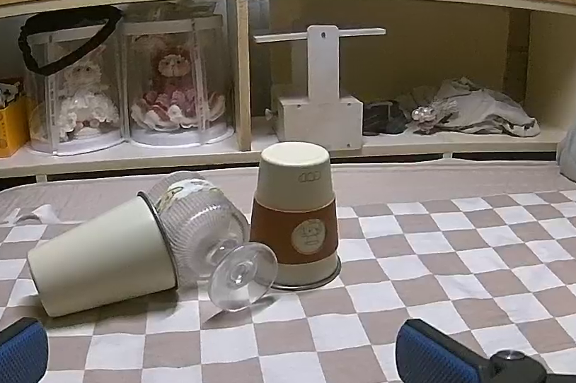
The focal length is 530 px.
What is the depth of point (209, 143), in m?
0.883
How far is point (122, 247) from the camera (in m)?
0.388
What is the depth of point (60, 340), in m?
0.371
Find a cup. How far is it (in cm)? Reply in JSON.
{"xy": [295, 208], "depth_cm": 41.2}
